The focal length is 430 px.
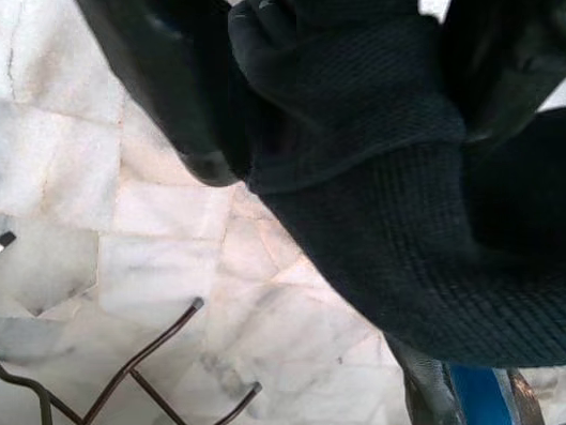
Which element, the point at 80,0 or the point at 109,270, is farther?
the point at 109,270

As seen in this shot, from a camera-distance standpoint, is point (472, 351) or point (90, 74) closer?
point (472, 351)

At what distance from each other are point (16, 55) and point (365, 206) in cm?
89.1

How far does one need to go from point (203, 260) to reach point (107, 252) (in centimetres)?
22.1

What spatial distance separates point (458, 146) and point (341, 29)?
1.14 inches

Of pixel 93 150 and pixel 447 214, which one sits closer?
pixel 447 214

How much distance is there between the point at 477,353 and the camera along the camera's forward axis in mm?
65

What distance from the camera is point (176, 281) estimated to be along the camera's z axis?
3.492 ft

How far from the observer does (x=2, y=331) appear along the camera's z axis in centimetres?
108.7

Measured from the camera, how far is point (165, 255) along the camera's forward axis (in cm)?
101.9

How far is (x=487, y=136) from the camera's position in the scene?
6.9cm

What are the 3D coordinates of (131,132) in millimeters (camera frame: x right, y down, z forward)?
(-303, -161, 858)

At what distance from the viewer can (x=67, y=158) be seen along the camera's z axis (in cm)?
87.5

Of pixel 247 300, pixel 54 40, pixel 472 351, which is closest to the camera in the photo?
pixel 472 351

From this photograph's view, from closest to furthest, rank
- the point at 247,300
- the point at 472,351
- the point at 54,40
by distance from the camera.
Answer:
the point at 472,351 < the point at 54,40 < the point at 247,300

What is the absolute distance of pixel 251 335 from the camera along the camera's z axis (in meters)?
1.202

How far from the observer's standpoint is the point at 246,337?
1.205 meters

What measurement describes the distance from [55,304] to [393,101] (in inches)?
46.12

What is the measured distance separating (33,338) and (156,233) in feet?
1.533

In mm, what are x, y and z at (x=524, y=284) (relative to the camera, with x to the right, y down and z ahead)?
(39, 11, 66)

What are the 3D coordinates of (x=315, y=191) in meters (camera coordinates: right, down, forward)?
(0.006, -0.004, 0.083)

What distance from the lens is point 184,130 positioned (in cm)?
7.5
